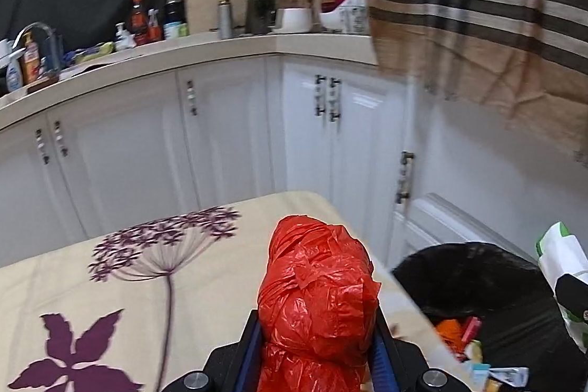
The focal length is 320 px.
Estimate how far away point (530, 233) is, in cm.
43.2
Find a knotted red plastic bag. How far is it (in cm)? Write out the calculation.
Pixel: (316, 299)
Edges: (264, 343), (365, 354)
Size in the image = sqrt((365 - 264)**2 + (354 - 343)**2) = 102 px
True size ~ 3.3 cm
Depth = focal length * true size / size in the image = 320 * 3.3 / 102 = 10.4 cm
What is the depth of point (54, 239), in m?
0.856
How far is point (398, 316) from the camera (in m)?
0.226
